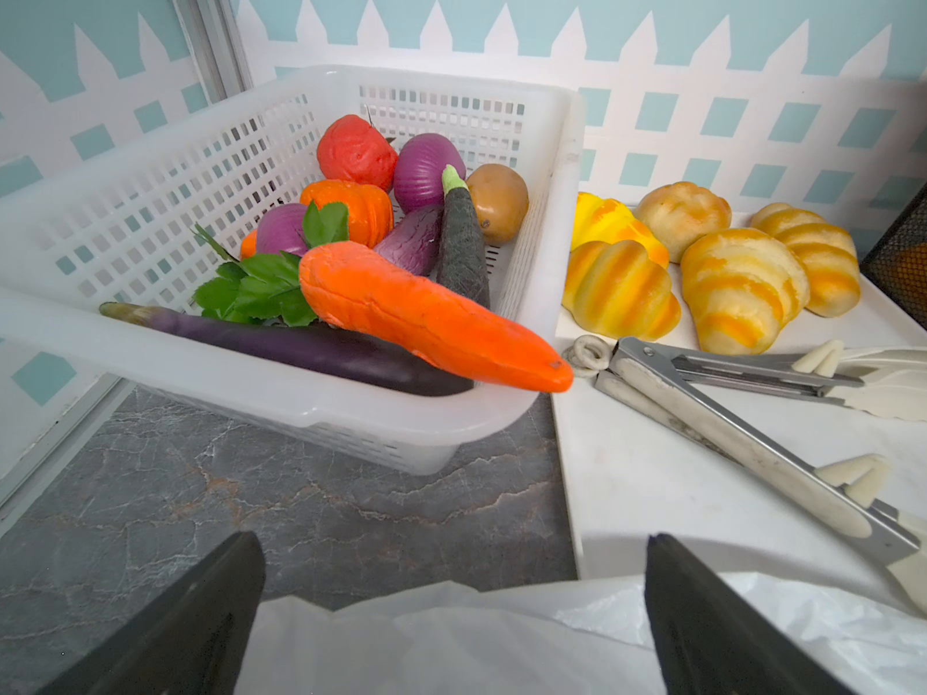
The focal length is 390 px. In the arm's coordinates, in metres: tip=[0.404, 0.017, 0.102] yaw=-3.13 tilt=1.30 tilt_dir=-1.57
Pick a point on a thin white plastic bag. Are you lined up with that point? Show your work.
Thin white plastic bag: pixel (580, 618)
Where the gripper would land if lowered vertically: (441, 651)
Gap right in the picture ≈ 0.051 m
Gap up in the picture ≈ 0.004 m
Picture right, in the arm's axes = (cos(yaw), sin(yaw)) = (cos(-3.13), sin(-3.13)) = (-1.000, -0.012)
Picture up, in the arm's axes = (-sin(yaw), cos(yaw)) = (0.012, -1.000)
Move = gap right × picture right + gap up × picture up = 0.051 × (-1.000, -0.012) + 0.004 × (0.012, -1.000) = (-0.051, -0.005) m
New position = tip + move = (0.404, 0.017) + (-0.051, -0.005) = (0.353, 0.012) m
Distance to move = √((-0.051)² + (-0.005)²) = 0.051 m
Lined up (within 0.02 m)? 0.051 ≥ 0.02, so no
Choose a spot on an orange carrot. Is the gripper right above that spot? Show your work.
Orange carrot: pixel (364, 295)
Where the gripper would land if lowered vertically: (441, 651)
Gap right in the picture ≈ -0.031 m
Gap up in the picture ≈ 0.082 m
Picture right, in the arm's axes = (cos(yaw), sin(yaw)) = (cos(-3.13), sin(-3.13)) = (-1.000, -0.012)
Picture up, in the arm's axes = (-sin(yaw), cos(yaw)) = (0.012, -1.000)
Move = gap right × picture right + gap up × picture up = -0.031 × (-1.000, -0.012) + 0.082 × (0.012, -1.000) = (0.032, -0.082) m
New position = tip + move = (0.404, 0.017) + (0.032, -0.082) = (0.436, -0.065) m
Distance to move = √(0.032² + (-0.082)²) = 0.088 m
Lined up (within 0.02 m)? 0.088 ≥ 0.02, so no
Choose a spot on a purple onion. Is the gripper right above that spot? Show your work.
Purple onion: pixel (429, 150)
Where the gripper would land if lowered vertically: (441, 651)
Gap right in the picture ≈ -0.012 m
Gap up in the picture ≈ 0.305 m
Picture right, in the arm's axes = (cos(yaw), sin(yaw)) = (cos(-3.13), sin(-3.13)) = (-1.000, -0.012)
Picture up, in the arm's axes = (-sin(yaw), cos(yaw)) = (0.012, -1.000)
Move = gap right × picture right + gap up × picture up = -0.012 × (-1.000, -0.012) + 0.305 × (0.012, -1.000) = (0.016, -0.305) m
New position = tip + move = (0.404, 0.017) + (0.016, -0.305) = (0.420, -0.288) m
Distance to move = √(0.016² + (-0.305)²) = 0.305 m
Lined up (within 0.02 m)? 0.305 ≥ 0.02, so no
